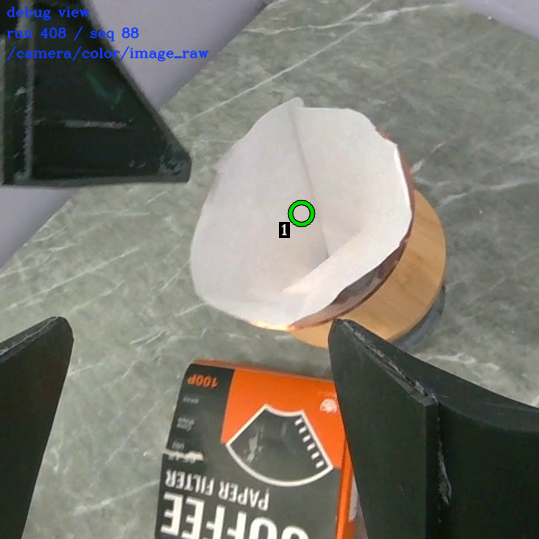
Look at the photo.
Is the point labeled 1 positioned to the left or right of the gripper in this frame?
right
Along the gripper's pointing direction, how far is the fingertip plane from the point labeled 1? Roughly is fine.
Close to 0.09 m.
